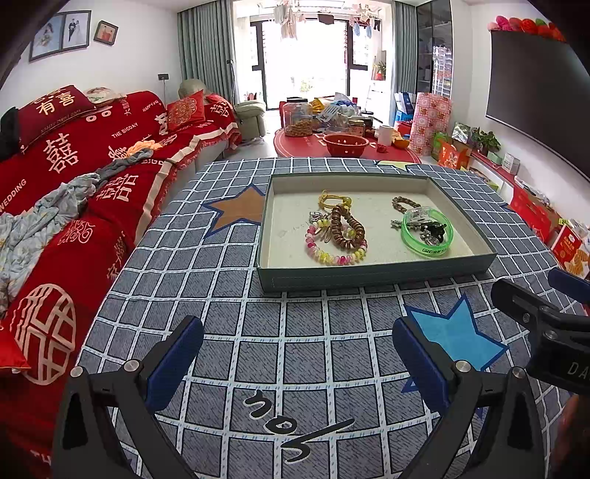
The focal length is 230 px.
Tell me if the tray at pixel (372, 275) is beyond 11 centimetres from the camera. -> Yes.
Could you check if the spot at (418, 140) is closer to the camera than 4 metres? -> Yes.
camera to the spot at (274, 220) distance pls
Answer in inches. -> Around 12 inches.
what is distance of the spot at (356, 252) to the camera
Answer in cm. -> Around 25 centimetres.
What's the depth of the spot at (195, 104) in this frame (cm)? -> Around 164 centimetres.
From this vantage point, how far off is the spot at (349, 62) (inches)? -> Around 130 inches.
